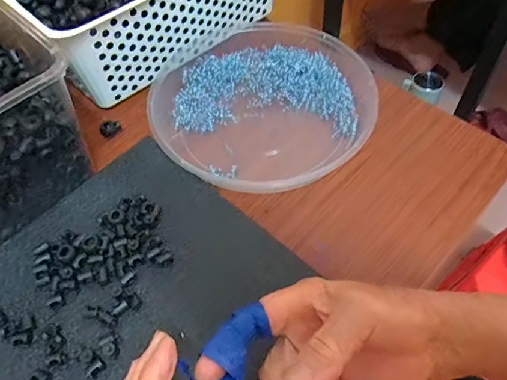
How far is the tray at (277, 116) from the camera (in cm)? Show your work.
Edge pixels: (147, 107), (378, 107)
Physical size ≈ 25.2 cm
Size in the image = 378 - 147 = 231 px
Focal length ≈ 420 px
Distance = focal length · physical size / size in the image = 420 · 25.2 / 231 = 45.8 cm
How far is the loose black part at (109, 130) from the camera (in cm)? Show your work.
Edge pixels: (99, 129), (121, 129)
Physical size ≈ 2.5 cm
Size in the image = 121 - 99 = 22 px
Distance = focal length · physical size / size in the image = 420 · 2.5 / 22 = 47.7 cm
